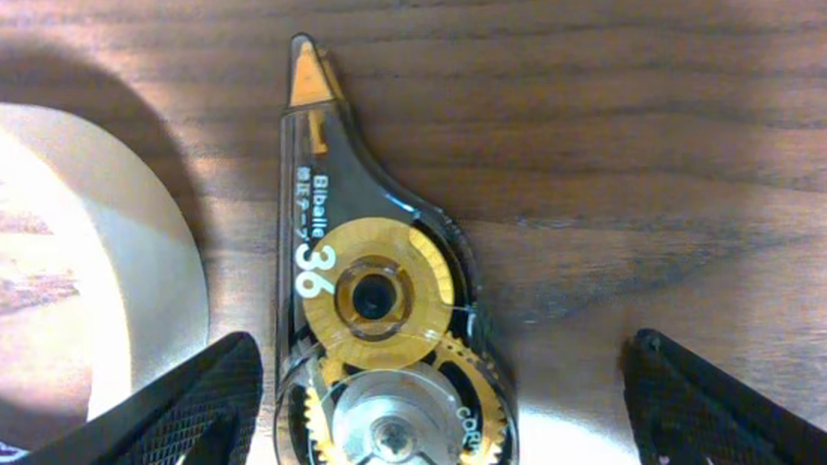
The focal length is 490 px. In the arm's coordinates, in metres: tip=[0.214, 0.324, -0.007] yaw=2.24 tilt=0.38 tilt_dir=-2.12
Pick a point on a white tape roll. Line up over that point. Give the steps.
White tape roll: at (102, 201)
Where the gripper would land: (438, 371)
Gap right in the picture ≈ -0.059 m
Gap up in the picture ≈ 0.034 m
Picture right, in the arm's axes = (cos(yaw), sin(yaw)) = (cos(2.24), sin(2.24)) = (-0.620, 0.784)
Picture up, in the arm's axes = (-sin(yaw), cos(yaw)) = (-0.784, -0.620)
Move = gap right × picture right + gap up × picture up = -0.059 × (-0.620, 0.784) + 0.034 × (-0.784, -0.620) = (0.010, -0.067) m
New position = tip + move = (0.214, 0.324) + (0.010, -0.067) = (0.224, 0.257) m
Length of the move = √(0.010² + (-0.067)²) = 0.068 m
Lined up before moving (within 0.02 m)? 0.068 ≥ 0.02, so no
